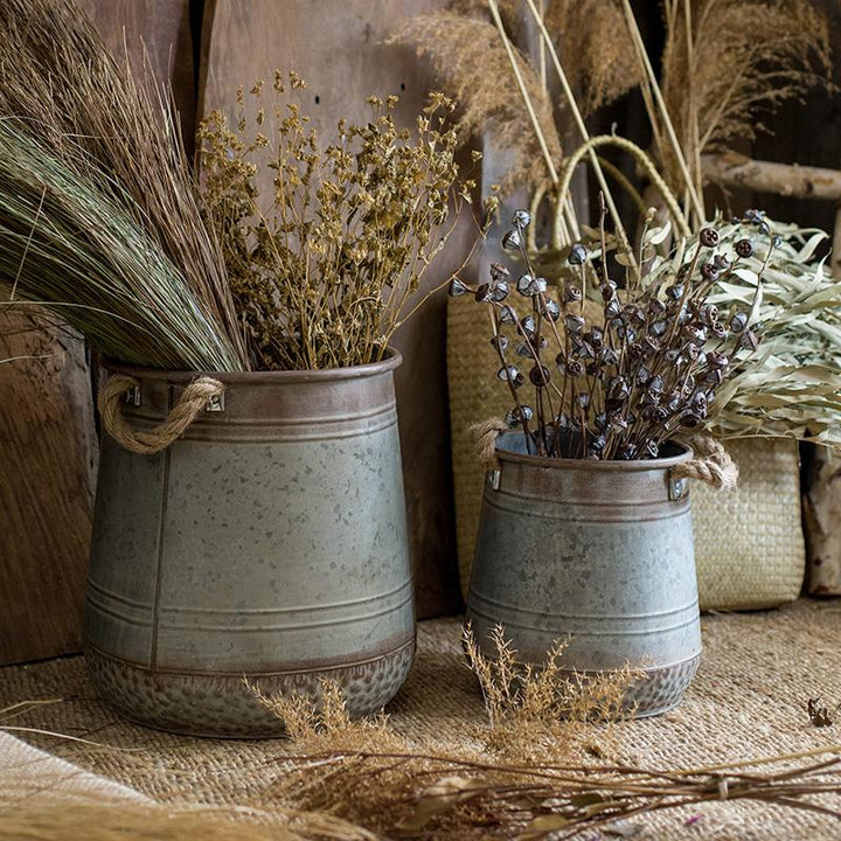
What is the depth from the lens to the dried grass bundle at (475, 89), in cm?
185.8
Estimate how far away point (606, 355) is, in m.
1.593
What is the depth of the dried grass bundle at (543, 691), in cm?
148.5
